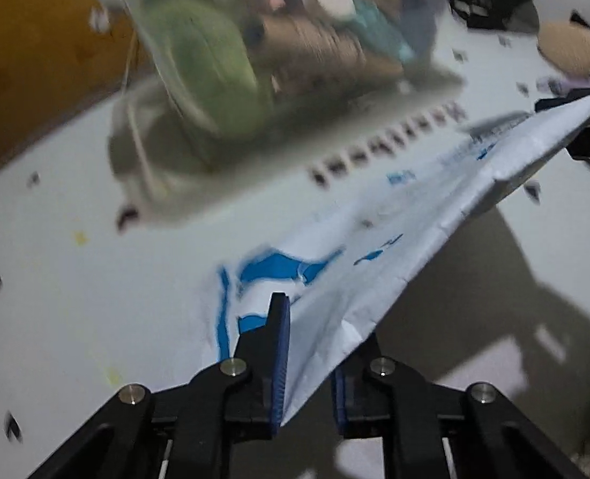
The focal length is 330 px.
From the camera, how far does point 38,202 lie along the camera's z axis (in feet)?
1.107

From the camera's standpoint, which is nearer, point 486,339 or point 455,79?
point 486,339

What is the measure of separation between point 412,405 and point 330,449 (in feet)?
0.538

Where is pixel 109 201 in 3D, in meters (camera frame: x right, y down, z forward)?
(-0.206, -0.040, 0.322)

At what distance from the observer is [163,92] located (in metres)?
0.422

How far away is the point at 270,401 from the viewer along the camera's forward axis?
7.2cm

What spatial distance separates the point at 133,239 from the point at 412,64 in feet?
1.254

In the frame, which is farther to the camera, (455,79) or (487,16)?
(487,16)

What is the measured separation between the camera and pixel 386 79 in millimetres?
348

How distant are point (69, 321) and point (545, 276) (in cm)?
43.7

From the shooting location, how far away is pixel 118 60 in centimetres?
83.8

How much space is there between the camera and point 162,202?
1.023 ft

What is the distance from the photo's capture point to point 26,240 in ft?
1.009

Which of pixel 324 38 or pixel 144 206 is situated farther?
pixel 144 206

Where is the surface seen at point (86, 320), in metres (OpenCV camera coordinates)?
(-0.191, 0.077, 0.251)

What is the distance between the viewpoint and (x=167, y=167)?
0.336 m

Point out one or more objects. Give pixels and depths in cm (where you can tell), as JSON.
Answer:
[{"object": "single white-and-blue mailer bag", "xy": [392, 239]}, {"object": "table", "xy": [66, 281], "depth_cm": 27.3}]

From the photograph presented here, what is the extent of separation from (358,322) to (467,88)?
0.421m
